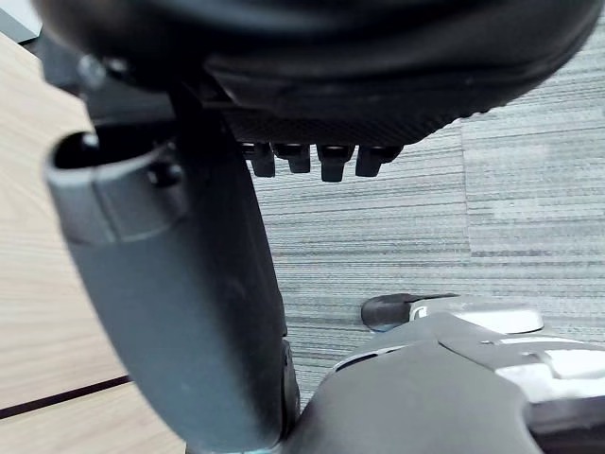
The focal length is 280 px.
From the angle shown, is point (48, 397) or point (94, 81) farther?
point (48, 397)

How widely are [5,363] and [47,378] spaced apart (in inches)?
2.41

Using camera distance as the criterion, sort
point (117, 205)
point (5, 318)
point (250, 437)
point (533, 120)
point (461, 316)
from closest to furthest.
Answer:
point (117, 205), point (250, 437), point (461, 316), point (5, 318), point (533, 120)

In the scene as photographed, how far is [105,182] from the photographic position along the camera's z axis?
3.6cm

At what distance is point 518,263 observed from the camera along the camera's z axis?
522mm

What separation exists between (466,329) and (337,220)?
0.488 metres

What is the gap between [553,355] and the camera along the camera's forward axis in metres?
0.094

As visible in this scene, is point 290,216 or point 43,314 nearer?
point 43,314

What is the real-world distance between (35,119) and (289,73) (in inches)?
19.42

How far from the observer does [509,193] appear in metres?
0.549

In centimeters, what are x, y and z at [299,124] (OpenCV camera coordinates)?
(-0.2, -2.2, 6.1)

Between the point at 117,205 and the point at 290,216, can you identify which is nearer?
the point at 117,205

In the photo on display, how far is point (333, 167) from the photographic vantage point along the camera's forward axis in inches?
5.20

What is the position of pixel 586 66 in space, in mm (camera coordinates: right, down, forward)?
(551, -323, 552)

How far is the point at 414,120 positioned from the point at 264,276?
45 mm

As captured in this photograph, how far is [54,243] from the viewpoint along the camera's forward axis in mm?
388

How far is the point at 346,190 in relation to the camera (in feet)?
2.114

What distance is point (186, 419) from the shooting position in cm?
5.8

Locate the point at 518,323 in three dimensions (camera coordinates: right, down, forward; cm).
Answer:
(16.8, 7.5, 22.9)

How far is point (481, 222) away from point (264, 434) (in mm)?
600

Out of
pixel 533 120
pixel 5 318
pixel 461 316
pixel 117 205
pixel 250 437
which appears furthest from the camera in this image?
pixel 533 120

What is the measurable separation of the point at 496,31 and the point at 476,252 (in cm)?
58.9

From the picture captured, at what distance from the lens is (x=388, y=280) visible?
22.87 inches
